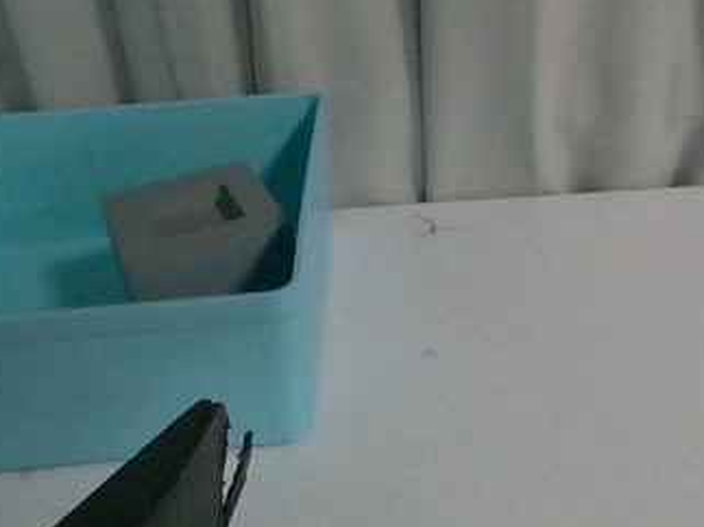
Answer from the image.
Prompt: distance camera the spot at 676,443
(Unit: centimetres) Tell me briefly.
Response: About 43.4 centimetres.

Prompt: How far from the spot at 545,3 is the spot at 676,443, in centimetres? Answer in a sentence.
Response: I'd say 29.0 centimetres.

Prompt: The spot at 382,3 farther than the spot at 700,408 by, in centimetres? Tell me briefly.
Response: About 12.1 centimetres.

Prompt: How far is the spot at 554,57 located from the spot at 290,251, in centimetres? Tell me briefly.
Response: Straight line: 23.5 centimetres.

